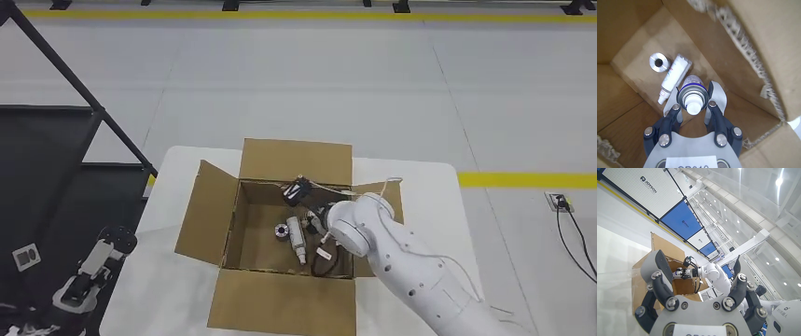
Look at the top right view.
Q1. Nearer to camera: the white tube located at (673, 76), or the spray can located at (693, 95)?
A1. spray can

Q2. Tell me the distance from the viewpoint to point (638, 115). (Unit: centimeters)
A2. 18.4

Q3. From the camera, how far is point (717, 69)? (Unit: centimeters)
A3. 18.3

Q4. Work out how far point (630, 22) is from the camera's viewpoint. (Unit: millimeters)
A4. 151

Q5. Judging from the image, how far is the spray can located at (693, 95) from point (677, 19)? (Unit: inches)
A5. 7.7

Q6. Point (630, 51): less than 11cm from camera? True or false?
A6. False

